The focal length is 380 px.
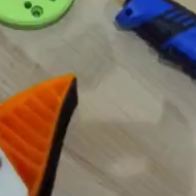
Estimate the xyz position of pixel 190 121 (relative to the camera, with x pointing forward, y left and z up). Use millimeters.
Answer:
(367, -91, -23)

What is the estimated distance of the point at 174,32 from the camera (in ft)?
1.071

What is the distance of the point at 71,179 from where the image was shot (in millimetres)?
338

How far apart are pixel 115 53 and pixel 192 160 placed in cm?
12.9

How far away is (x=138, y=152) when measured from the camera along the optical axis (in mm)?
353

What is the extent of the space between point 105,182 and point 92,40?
127mm

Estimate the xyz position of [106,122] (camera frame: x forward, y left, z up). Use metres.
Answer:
(0.347, -0.009, -0.022)

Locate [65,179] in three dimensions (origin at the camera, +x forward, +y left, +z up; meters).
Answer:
(0.336, 0.026, -0.069)

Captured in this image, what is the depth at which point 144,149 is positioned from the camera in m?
0.355

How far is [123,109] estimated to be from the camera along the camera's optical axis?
1.152 ft

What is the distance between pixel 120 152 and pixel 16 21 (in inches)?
5.73

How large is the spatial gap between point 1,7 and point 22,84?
2.58 inches

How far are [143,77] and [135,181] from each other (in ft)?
0.312

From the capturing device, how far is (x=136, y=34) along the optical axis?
35.7cm

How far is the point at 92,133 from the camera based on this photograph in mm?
343

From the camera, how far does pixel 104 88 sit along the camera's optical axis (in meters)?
0.348

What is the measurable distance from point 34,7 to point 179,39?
128 mm

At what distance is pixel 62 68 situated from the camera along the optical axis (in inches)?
13.36
